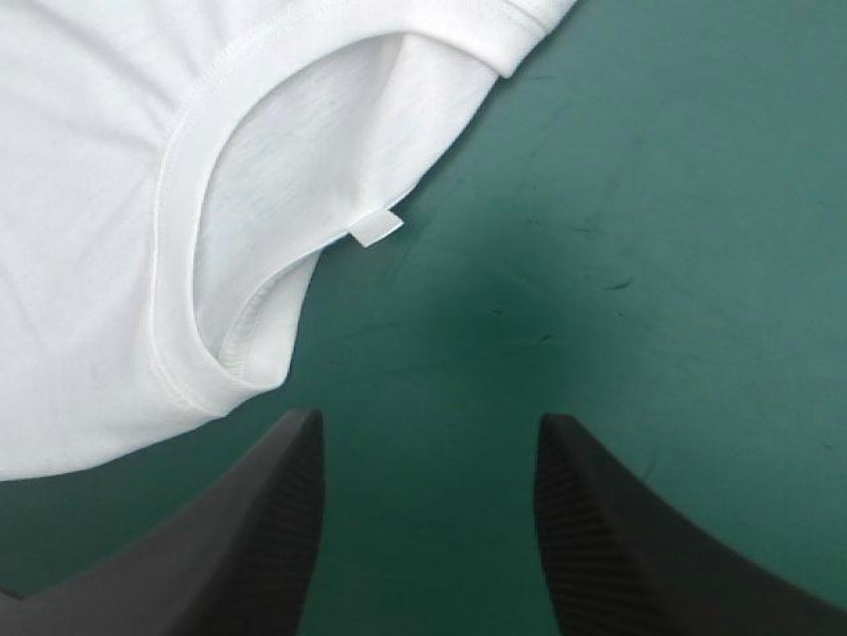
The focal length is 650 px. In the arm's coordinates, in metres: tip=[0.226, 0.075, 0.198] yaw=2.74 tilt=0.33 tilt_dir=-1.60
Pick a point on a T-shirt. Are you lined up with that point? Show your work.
T-shirt: pixel (192, 145)
Spot straight below the gripper: (464, 355)
Gap right in the image ≈ -0.104 m
Gap up in the image ≈ 0.075 m
Image right, in the arm's axes = (cos(yaw), sin(yaw)) = (cos(2.74), sin(2.74)) = (-0.920, 0.391)
Image up, in the arm's axes = (-sin(yaw), cos(yaw)) = (-0.391, -0.920)
Move = gap right × image right + gap up × image up = -0.104 × (-0.920, 0.391) + 0.075 × (-0.391, -0.920) = (0.066, -0.110) m
Target = tip + move = (0.226, 0.075) + (0.066, -0.110) = (0.292, -0.035) m
Distance to move = √(0.066² + (-0.110)²) = 0.128 m
Lined up (within 0.02 m)? 0.128 ≥ 0.02, so no
